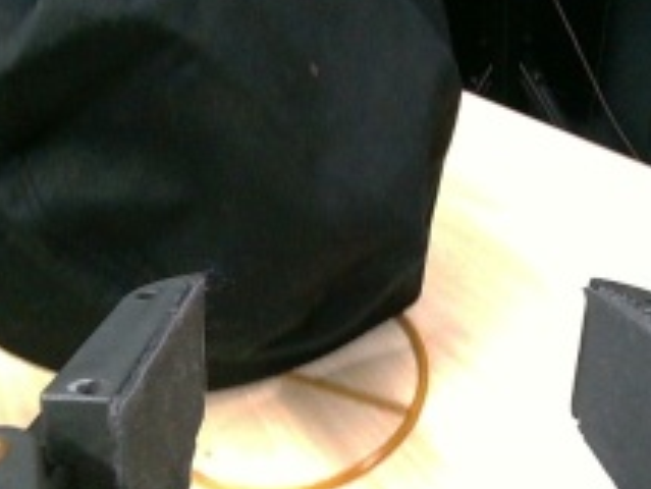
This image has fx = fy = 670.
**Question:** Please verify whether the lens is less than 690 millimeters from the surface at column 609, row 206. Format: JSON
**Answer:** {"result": true}

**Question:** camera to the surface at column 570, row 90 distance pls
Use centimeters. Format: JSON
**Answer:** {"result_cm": 151.2}

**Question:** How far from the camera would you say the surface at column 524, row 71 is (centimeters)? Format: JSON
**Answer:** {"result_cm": 151.2}

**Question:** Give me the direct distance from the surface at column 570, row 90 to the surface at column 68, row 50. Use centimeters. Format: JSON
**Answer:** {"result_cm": 149.6}

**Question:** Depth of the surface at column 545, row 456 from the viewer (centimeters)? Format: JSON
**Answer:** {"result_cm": 31.4}

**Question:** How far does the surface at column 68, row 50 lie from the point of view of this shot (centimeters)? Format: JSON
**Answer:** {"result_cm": 18.3}

